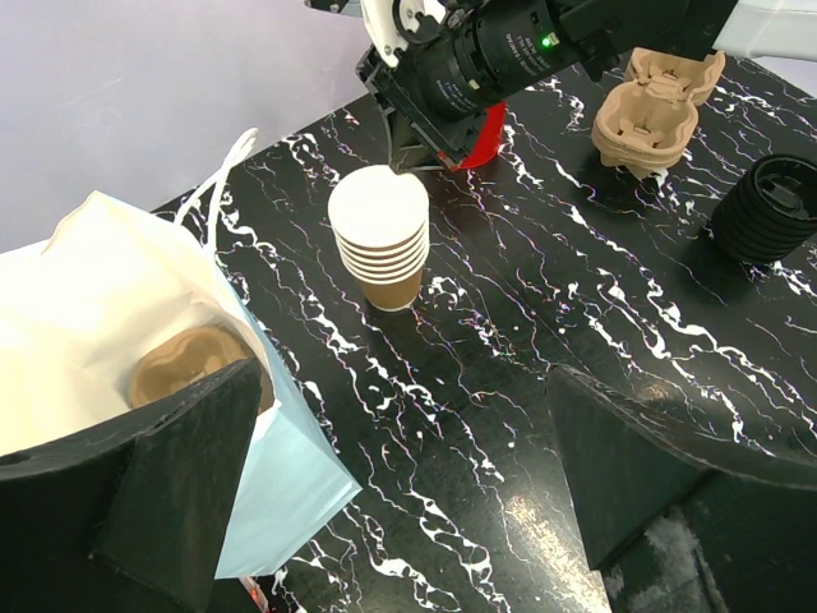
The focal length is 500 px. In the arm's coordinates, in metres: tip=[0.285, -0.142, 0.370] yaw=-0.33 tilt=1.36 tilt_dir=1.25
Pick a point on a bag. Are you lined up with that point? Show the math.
Bag: at (120, 280)
Where the gripper would land if lowered vertically: (432, 513)
Offset right in the picture ≈ -0.224 m
Offset up in the picture ≈ 0.139 m
Picture right, in the arm's axes = (cos(yaw), sin(yaw)) = (cos(-0.33), sin(-0.33)) = (0.946, -0.324)
Picture up, in the arm's axes = (-sin(yaw), cos(yaw)) = (0.324, 0.946)
Move = offset right · picture right + offset up · picture up = -0.224 · (0.946, -0.324) + 0.139 · (0.324, 0.946) = (-0.167, 0.204) m
Target = tip + move = (0.285, -0.142) + (-0.167, 0.204) = (0.118, 0.062) m
Length of the move = √((-0.167)² + 0.204²) = 0.264 m
Lined up (within 0.02 m)? 0.264 ≥ 0.02, so no
